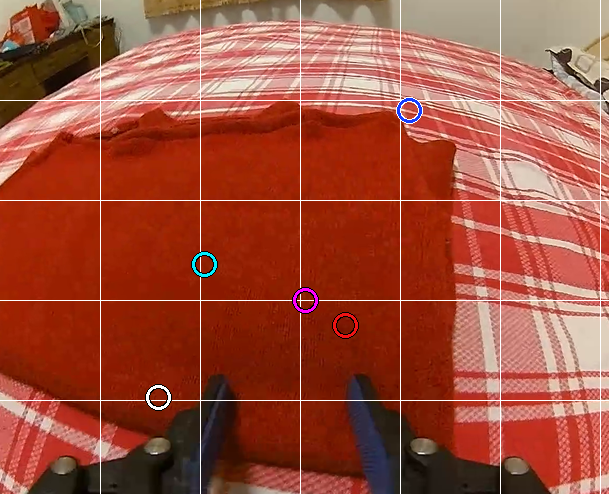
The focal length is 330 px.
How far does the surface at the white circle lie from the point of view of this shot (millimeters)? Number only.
109
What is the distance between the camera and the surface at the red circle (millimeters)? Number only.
129
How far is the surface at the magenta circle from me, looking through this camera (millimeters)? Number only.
138
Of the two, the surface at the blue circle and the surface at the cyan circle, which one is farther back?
surface at the blue circle
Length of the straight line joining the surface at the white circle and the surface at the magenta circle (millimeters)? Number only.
74
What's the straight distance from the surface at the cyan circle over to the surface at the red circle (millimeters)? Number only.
73
